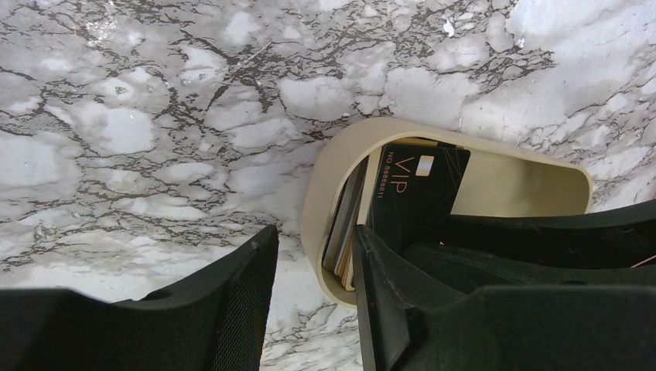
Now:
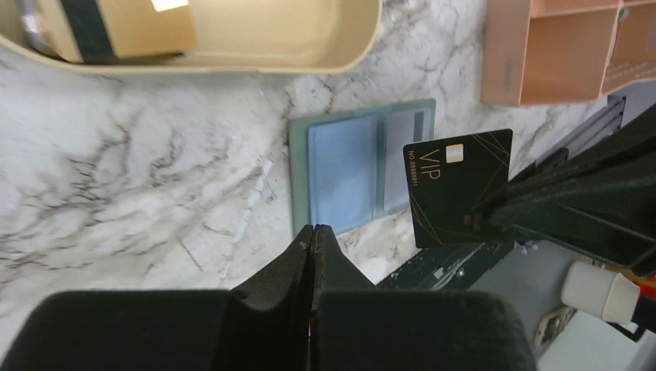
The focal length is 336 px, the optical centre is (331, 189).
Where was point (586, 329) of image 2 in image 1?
out of view
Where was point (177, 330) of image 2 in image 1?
on the gripper
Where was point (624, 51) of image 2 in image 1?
out of view
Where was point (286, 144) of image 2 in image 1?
hidden
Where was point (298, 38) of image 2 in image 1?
hidden
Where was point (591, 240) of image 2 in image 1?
moved
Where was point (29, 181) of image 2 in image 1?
[271, 324]
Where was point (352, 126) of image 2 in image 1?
hidden
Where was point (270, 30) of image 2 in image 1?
hidden
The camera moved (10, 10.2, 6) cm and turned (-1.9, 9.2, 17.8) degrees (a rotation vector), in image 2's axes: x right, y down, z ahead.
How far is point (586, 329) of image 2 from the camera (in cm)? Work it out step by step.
Same point in image 1: out of view, so can't triangulate
Estimated depth ≈ 213.9 cm
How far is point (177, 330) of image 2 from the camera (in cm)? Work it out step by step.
Same point in image 1: it moves with the camera, so can't triangulate
Estimated depth ≈ 3.1 cm
